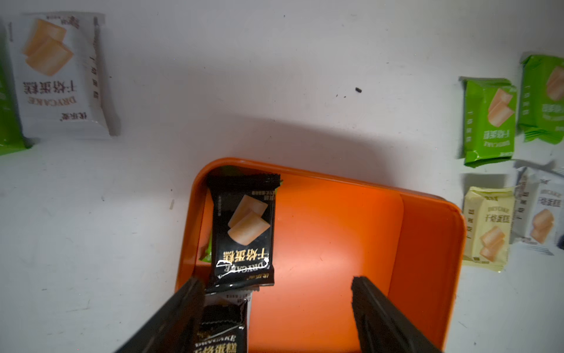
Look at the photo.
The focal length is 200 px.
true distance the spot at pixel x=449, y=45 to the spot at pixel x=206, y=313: 0.30 m.
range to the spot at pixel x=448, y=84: 0.19 m.
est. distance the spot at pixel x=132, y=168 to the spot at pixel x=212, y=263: 0.09 m.
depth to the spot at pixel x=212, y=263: 0.14 m.
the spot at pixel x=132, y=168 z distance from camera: 0.16 m.
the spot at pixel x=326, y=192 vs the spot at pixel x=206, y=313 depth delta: 0.03 m.
